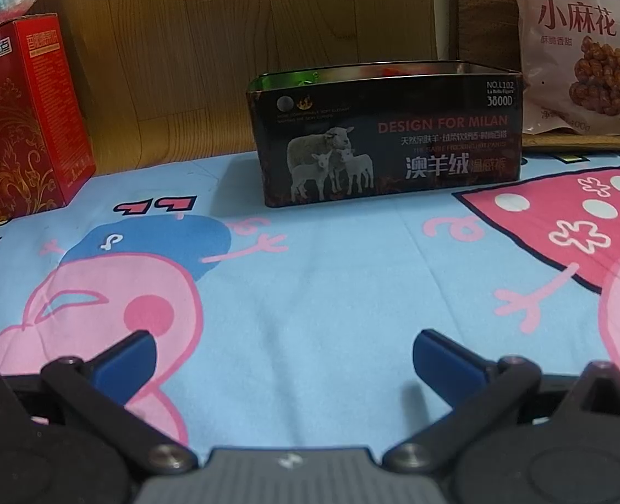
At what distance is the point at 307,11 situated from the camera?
0.370m

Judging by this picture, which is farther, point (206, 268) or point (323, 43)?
point (323, 43)

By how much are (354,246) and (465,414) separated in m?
0.169

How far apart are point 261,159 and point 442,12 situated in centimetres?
29.4

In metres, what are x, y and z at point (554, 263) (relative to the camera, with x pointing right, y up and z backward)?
(0.135, -0.007, -0.197)

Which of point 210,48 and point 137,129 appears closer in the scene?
point 210,48

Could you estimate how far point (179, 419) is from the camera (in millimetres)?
145

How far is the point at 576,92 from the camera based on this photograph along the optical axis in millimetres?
334

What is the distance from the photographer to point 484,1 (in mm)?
361

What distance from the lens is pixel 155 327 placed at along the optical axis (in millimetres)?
192

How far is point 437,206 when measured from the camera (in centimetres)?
26.5

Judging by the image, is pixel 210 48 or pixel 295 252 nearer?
pixel 295 252

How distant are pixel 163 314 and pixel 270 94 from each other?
150 mm

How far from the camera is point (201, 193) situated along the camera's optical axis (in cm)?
32.3

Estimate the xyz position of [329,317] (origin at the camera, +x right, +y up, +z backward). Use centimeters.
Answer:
(0.9, -3.0, -18.7)

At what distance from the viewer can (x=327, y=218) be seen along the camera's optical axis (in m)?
0.266

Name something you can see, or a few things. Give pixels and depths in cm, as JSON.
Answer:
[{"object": "bed sheet", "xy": [313, 268], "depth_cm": 22.1}, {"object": "black tin", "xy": [388, 133], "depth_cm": 26.5}, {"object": "red gift box", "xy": [5, 119], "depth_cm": 29.2}]

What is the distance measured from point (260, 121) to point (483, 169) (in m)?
0.165
